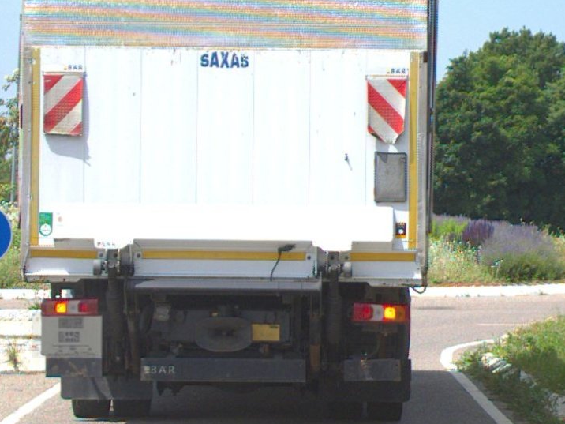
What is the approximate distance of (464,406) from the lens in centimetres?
2103

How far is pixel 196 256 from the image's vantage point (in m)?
16.6

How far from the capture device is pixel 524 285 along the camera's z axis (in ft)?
148

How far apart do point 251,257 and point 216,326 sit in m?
0.57

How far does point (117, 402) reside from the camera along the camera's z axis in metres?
18.9

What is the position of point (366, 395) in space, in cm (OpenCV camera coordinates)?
(58, 126, 1874)

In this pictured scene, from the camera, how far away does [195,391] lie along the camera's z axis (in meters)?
19.2

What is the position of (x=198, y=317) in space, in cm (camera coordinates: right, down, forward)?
(-53, 65, 1687)

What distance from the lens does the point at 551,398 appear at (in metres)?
20.3

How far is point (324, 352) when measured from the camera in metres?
17.0

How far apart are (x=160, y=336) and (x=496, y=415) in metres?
2.89

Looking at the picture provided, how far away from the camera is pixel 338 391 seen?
62.5ft

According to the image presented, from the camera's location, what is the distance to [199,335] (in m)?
16.9

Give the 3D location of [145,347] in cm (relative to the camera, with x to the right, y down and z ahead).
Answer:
(-86, 84, 1694)
